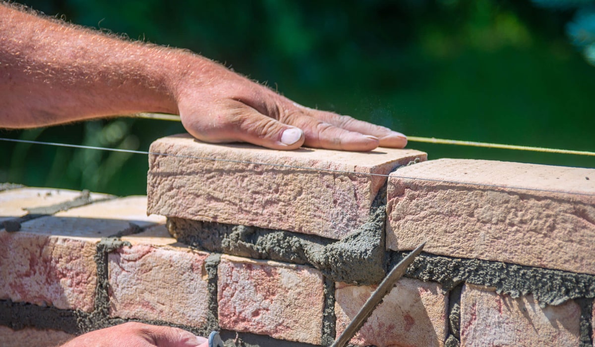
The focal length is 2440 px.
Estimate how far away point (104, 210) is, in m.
2.551
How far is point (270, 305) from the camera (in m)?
2.372
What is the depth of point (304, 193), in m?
2.360
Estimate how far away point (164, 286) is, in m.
2.407
